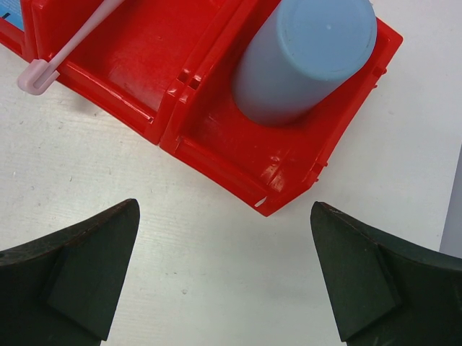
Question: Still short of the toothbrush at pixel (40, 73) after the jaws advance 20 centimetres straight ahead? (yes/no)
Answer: No.

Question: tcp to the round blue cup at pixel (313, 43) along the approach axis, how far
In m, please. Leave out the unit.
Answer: 0.076

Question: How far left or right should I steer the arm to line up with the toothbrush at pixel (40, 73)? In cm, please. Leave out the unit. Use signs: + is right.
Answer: -14.4

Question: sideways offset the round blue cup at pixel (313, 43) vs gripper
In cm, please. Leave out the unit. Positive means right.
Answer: 5.0

